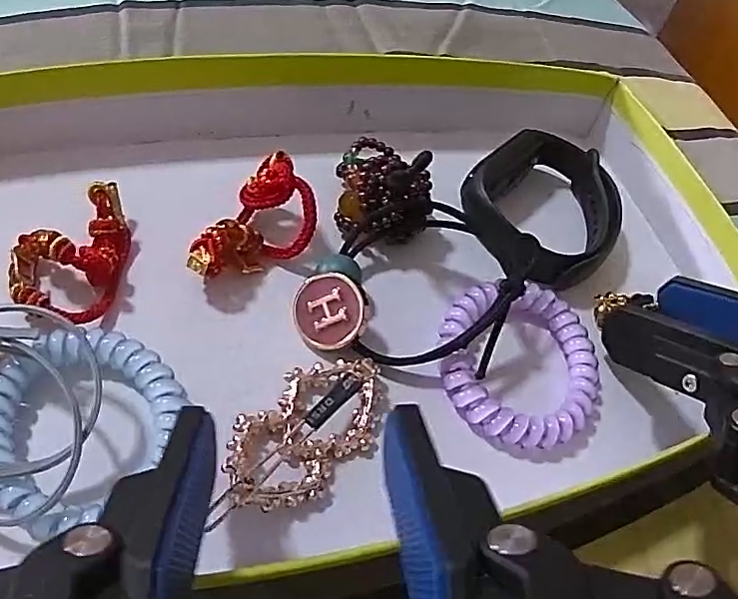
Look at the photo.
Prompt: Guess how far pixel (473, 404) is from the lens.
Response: The camera sees pixel (473, 404) at a depth of 6.4 in.

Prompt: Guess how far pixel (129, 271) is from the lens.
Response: The camera sees pixel (129, 271) at a depth of 6.5 in.

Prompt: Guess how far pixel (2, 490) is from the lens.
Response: The camera sees pixel (2, 490) at a depth of 4.6 in.

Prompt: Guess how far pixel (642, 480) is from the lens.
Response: The camera sees pixel (642, 480) at a depth of 6.6 in.

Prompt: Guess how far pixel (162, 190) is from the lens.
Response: The camera sees pixel (162, 190) at a depth of 7.3 in.

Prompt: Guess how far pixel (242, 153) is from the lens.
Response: The camera sees pixel (242, 153) at a depth of 7.9 in.

